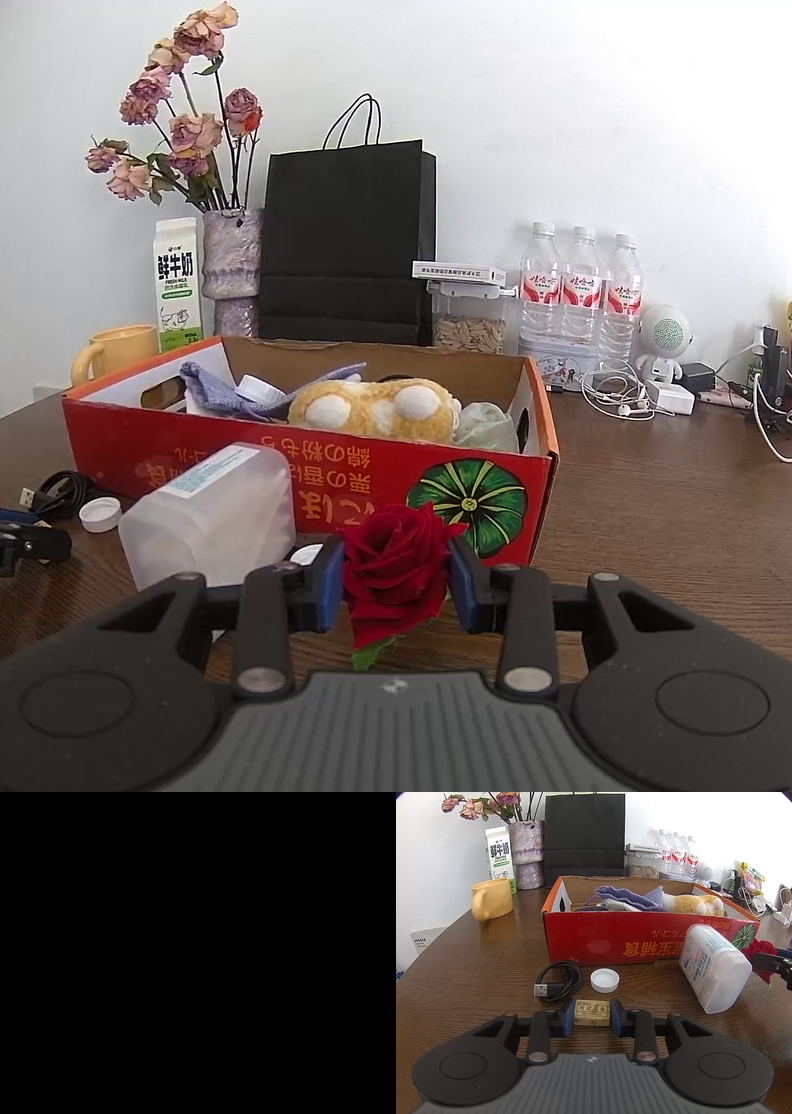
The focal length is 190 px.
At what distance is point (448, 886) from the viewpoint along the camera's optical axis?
61.5 centimetres

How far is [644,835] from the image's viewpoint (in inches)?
22.31

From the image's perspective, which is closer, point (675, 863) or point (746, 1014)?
point (746, 1014)

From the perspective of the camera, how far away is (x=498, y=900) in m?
0.352

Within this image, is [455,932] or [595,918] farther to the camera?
[455,932]

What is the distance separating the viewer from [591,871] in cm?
54.7

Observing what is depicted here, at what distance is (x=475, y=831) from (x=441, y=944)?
1.824 ft

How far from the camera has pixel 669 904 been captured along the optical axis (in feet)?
0.812

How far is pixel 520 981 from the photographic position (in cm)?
20.4

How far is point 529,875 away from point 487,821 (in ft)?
1.090

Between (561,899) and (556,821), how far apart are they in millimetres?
369

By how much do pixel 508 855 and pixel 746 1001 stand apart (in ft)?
2.151

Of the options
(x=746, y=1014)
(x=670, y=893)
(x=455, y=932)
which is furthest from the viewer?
(x=670, y=893)

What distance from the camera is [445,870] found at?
0.569 m

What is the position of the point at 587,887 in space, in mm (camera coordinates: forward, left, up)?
(382, 12, 153)

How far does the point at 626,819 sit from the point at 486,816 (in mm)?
484

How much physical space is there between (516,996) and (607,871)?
499mm

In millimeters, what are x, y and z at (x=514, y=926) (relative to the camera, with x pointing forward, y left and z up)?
(328, 148, 59)

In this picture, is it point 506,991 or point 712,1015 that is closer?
point 712,1015

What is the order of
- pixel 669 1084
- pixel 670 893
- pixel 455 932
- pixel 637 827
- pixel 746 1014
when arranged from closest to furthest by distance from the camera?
pixel 669 1084 < pixel 746 1014 < pixel 455 932 < pixel 670 893 < pixel 637 827

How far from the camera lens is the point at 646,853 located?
496 millimetres

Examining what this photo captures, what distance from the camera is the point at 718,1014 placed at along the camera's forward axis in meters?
0.156

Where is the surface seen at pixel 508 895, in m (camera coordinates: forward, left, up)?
(0.375, 0.193, 0.142)
